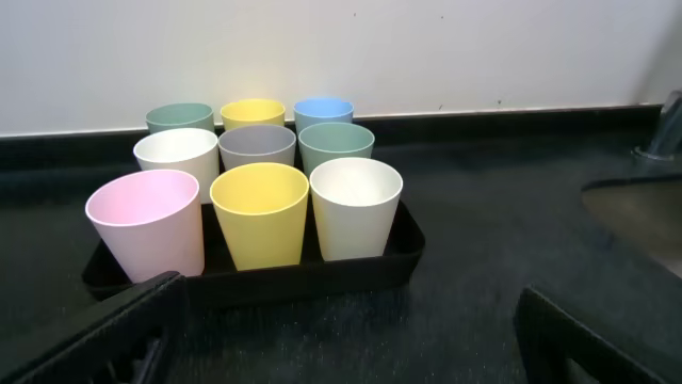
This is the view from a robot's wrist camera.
Which side of the pink cup at pixel 143,209 is the midpoint between the pink cup at pixel 143,209 and the white cup at pixel 356,185, left or right?
right
From the camera's view, which of the two is not the leftmost: the yellow cup at pixel 259,191 or the pink cup at pixel 143,209?
the yellow cup
Suppose the lens faces north horizontally: is the tray at pixel 224,288 more to the east or west of the image centre?
west
